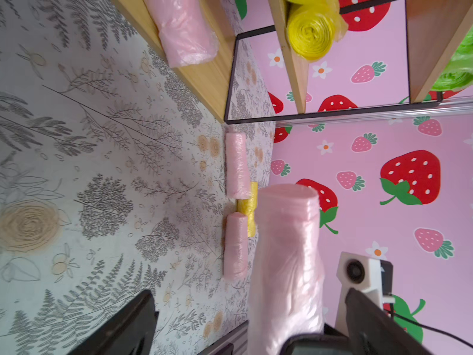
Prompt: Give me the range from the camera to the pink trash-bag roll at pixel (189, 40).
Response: 9.6 inches

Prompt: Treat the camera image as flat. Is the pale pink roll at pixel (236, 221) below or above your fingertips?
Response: above

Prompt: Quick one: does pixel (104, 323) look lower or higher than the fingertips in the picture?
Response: lower

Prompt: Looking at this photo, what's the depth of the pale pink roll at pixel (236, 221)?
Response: 17.4 inches

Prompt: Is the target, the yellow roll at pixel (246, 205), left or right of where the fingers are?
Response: left

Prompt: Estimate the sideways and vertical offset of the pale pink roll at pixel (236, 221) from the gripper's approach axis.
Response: 1.5 inches to the left; 7.1 inches down

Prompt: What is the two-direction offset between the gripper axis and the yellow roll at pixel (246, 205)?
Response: 0.7 inches to the left; 6.9 inches down

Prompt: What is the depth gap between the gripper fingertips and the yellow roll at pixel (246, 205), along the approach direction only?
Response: 13.8 inches

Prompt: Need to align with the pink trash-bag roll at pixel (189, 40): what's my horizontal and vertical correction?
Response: 3.1 inches to the left; 5.0 inches up

